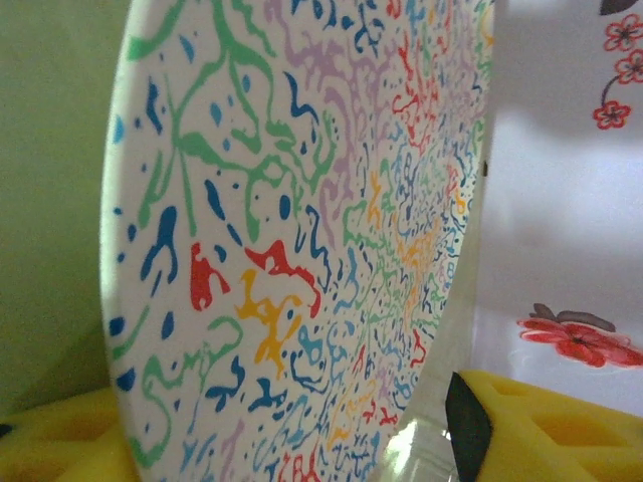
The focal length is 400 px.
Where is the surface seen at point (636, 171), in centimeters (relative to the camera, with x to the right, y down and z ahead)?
(22.2, -4.9, 27.5)

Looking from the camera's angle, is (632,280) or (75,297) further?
(632,280)

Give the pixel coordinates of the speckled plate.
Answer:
[302, 241]

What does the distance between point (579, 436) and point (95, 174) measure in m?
0.10

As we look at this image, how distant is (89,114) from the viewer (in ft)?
0.22

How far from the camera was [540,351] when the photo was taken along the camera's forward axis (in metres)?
0.46

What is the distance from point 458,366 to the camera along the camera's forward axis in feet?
1.52

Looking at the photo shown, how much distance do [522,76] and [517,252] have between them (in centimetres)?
17.1

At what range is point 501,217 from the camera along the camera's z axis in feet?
1.18

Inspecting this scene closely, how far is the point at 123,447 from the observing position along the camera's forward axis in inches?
2.32

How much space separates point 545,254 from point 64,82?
391 millimetres

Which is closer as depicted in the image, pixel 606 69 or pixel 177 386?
pixel 177 386

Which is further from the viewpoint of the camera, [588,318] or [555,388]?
[555,388]

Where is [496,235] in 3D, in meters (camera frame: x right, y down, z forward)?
(0.168, -0.005, 0.376)

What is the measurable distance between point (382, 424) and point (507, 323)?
325 mm

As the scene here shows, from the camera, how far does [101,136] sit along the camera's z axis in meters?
0.07

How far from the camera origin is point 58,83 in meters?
0.06

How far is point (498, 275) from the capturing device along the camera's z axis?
1.344ft
